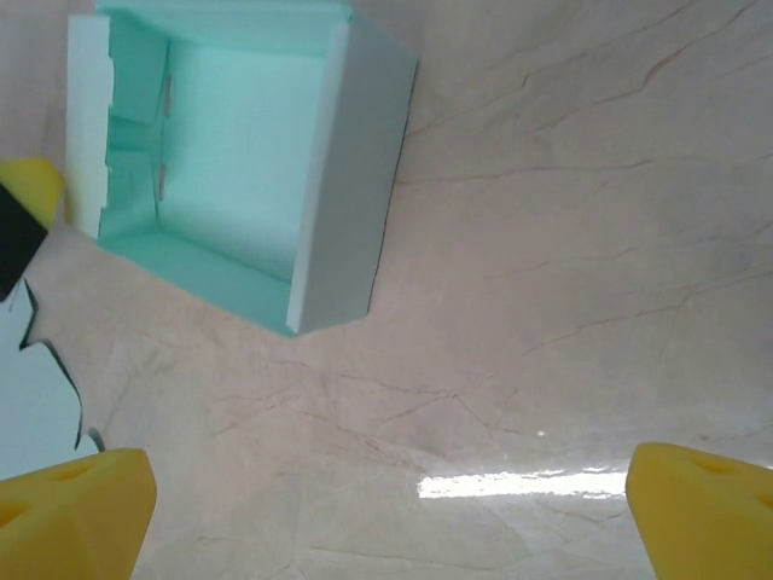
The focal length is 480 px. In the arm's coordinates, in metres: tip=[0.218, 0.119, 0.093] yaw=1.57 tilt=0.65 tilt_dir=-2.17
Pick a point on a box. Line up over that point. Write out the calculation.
Box: pixel (243, 158)
Spot straight below the gripper: (519, 367)
Offset right in the picture ≈ -0.130 m
Offset up in the picture ≈ 0.084 m
Picture right, in the arm's axes = (cos(yaw), sin(yaw)) = (cos(1.57), sin(1.57)) = (0.001, 1.000)
Picture up, in the arm's axes = (-sin(yaw), cos(yaw)) = (-1.000, 0.001)
Move = offset right × picture right + offset up × picture up = -0.130 × (0.001, 1.000) + 0.084 × (-1.000, 0.001) = (-0.084, -0.130) m
Goal = tip + move = (0.218, 0.119) + (-0.084, -0.130) = (0.134, -0.011) m
Length of the move = √((-0.084)² + (-0.130)²) = 0.155 m
Already lined up (within 0.02 m)? 0.155 ≥ 0.02, so no
